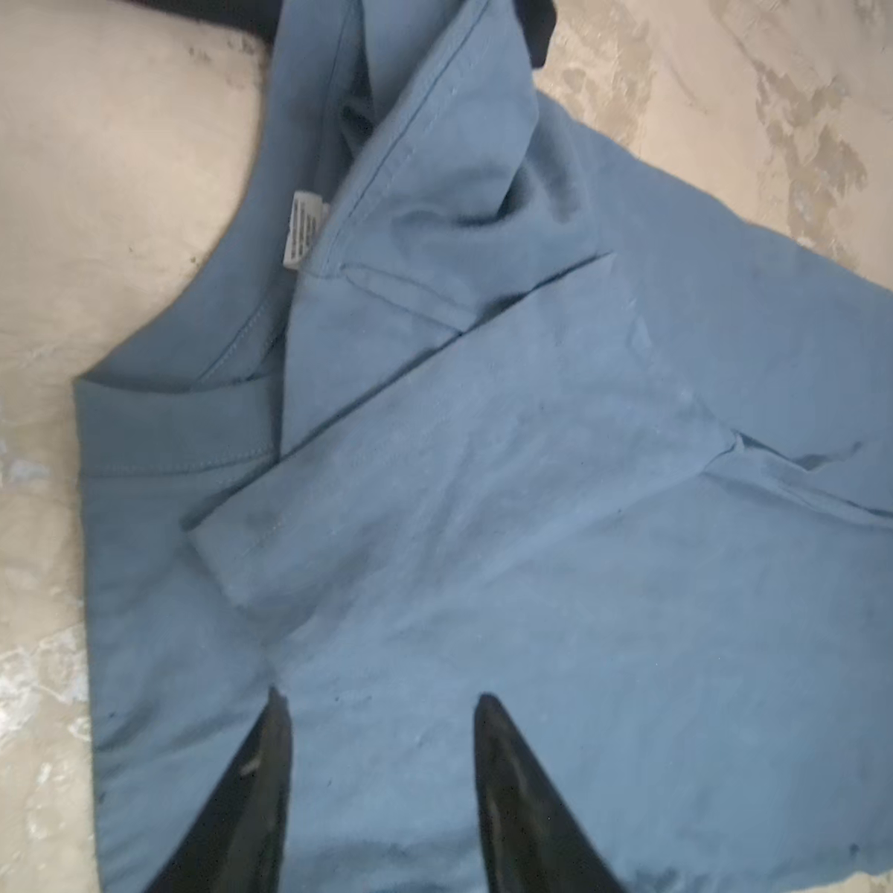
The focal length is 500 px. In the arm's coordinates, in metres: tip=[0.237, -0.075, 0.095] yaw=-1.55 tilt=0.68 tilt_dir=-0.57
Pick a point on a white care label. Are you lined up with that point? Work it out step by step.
White care label: pixel (308, 209)
Where the gripper would land if lowered straight down: (276, 613)
Offset right in the image: about 0.009 m
Offset up in the image: about 0.133 m
Image right, in the arm's axes = (cos(yaw), sin(yaw)) = (cos(-1.55), sin(-1.55)) = (0.021, -1.000)
Image up, in the arm's axes = (-sin(yaw), cos(yaw)) = (1.000, 0.021)
Move = offset right * image right + offset up * image up = 0.009 * (0.021, -1.000) + 0.133 * (1.000, 0.021) = (0.133, -0.006) m
Goal = tip + move = (0.237, -0.075) + (0.133, -0.006) = (0.370, -0.081) m
Distance to move = sqrt(0.133^2 + (-0.006)^2) = 0.133 m
Lined up (within 0.02 m)? 0.133 >= 0.02, so no
